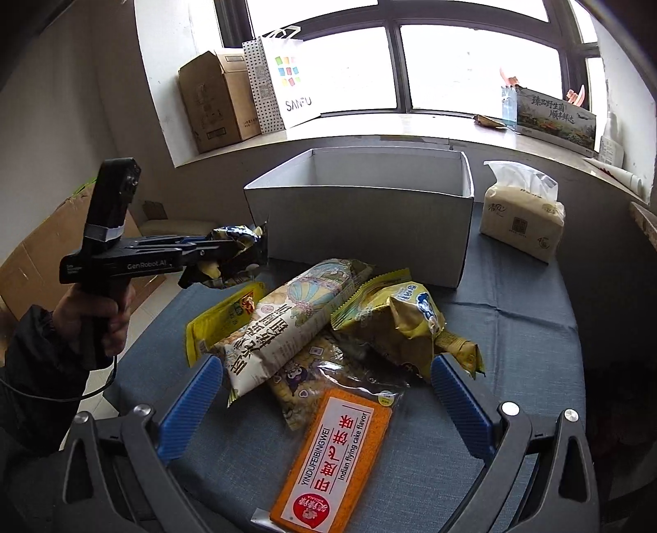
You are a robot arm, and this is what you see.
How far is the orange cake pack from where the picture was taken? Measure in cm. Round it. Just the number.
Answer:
15
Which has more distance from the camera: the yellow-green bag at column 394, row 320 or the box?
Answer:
box
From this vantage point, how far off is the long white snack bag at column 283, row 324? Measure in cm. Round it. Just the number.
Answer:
20
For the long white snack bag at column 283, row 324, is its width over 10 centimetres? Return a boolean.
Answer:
False
